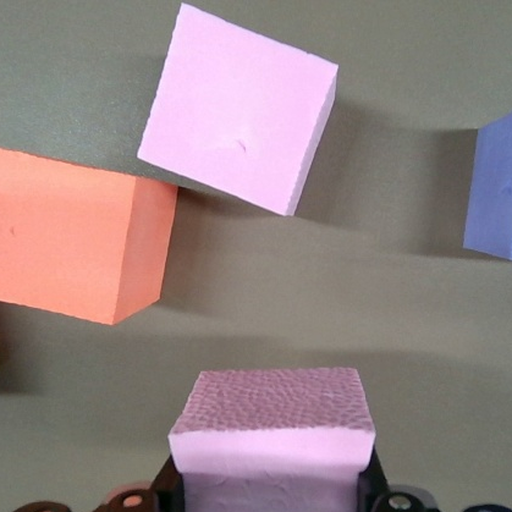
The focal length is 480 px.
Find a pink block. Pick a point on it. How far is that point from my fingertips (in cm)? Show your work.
Where the fingertips would meet: at (275, 477), depth ≈ 16.4 cm
Pink block: at (243, 103), depth ≈ 17.9 cm
Forward = object depth - fingertip depth = 17.9 - 16.4 = 1.5 cm
Right of the fingertips ≈ -1.3 cm
Down from the fingertips ≈ -13.6 cm
Distance = √(forward² + right² + down²) = √(1.5² + (-1.3)² + (-13.6)²) = 13.7 cm
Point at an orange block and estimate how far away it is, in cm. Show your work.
Location: (75, 237)
Edges: (55, 311), (85, 168)
Size in pixels = √((85 - 55)² + (311 - 168)²) = 146 px
True size ≈ 5.9 cm
Distance = focal length × true size / size in pixels = 480 × 5.9 / 146 = 19.4 cm
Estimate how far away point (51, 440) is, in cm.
27.1
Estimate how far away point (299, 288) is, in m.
0.252
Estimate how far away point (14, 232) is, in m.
0.190
